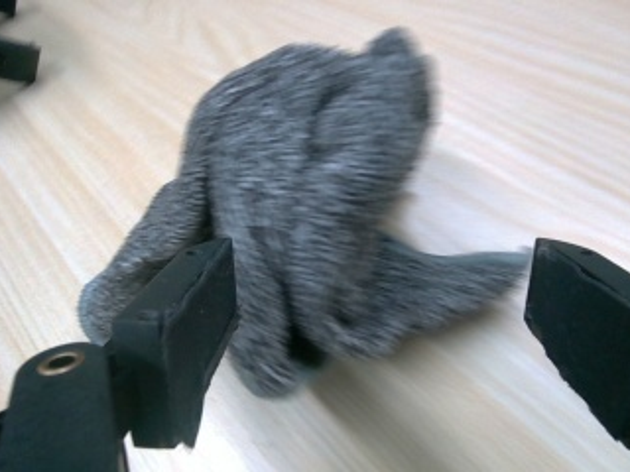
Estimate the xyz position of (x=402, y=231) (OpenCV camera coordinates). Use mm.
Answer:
(38, -2, 183)

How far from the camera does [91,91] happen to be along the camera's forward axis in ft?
0.899

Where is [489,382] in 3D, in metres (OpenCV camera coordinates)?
(0.061, 0.052, 0.146)

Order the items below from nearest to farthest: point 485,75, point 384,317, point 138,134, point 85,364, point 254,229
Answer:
1. point 85,364
2. point 254,229
3. point 384,317
4. point 485,75
5. point 138,134

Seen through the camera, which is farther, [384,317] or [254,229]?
[384,317]

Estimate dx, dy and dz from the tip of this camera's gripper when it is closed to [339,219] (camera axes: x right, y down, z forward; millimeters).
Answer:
(-10, -11, 7)

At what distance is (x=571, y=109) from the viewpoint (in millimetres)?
201

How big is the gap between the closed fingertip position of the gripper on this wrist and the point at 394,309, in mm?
45

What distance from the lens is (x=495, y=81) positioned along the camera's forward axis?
0.719 feet

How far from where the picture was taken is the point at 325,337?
0.132 m

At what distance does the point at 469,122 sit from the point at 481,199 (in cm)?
4.7

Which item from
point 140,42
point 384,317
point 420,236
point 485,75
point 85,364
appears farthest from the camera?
point 140,42

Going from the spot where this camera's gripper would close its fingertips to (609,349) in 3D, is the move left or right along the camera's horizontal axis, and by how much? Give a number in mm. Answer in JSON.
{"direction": "right", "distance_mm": 34}

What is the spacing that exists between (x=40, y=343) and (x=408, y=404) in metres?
0.153

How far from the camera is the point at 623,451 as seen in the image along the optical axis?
4.88 inches

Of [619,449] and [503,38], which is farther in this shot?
[503,38]

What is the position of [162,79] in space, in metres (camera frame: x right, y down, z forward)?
(-0.093, -0.095, 0.267)

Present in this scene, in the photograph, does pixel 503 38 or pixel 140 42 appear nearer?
pixel 503 38

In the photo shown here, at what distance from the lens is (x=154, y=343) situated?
6.6 cm

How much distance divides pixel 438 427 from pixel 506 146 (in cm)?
13.0

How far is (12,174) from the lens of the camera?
246mm

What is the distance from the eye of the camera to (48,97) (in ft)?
0.912

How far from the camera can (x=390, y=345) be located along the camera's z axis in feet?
0.476

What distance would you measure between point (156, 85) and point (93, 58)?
64 millimetres

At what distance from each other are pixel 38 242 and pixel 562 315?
8.96 inches

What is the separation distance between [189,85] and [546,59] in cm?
20.2

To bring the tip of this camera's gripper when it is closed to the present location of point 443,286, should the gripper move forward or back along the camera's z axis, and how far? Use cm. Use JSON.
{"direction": "forward", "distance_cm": 4.1}
